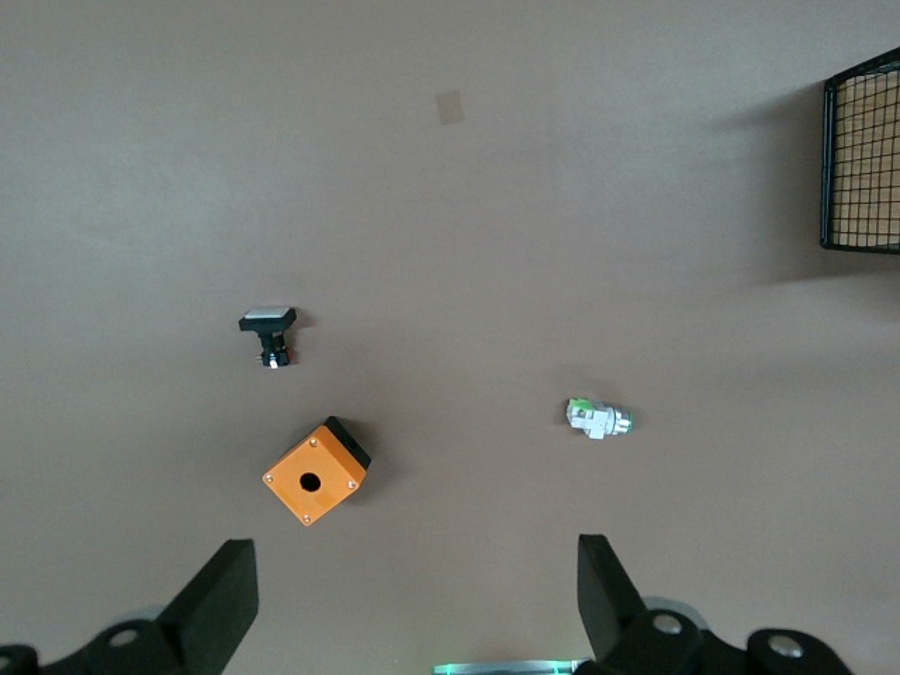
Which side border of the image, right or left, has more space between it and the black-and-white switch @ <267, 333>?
right
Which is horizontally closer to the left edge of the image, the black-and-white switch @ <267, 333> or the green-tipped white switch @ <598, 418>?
the black-and-white switch
